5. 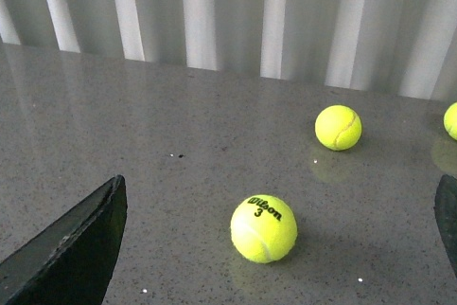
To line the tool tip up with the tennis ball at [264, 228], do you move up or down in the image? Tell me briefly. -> It has to go down to point at the tennis ball at [264, 228].
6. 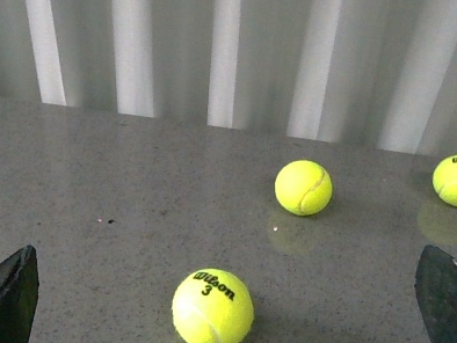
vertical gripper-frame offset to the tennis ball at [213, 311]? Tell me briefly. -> Shift 0.208 meters down to line up.
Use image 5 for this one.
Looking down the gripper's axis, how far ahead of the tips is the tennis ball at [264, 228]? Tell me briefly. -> 0.177 meters from the fingertips.
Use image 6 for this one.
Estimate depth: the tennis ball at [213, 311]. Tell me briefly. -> The camera is 0.361 meters from the tennis ball at [213, 311].
